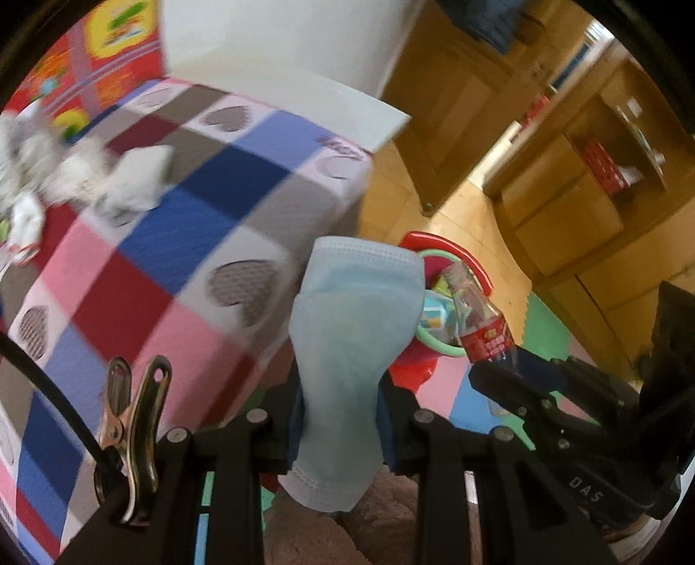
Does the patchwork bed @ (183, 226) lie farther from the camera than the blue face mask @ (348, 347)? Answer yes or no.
Yes
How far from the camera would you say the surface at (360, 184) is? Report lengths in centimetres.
25.6
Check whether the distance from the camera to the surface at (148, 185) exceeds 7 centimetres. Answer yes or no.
Yes
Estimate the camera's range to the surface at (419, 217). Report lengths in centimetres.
126.7
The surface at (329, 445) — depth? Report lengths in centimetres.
9.3
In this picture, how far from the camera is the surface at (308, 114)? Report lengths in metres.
0.255
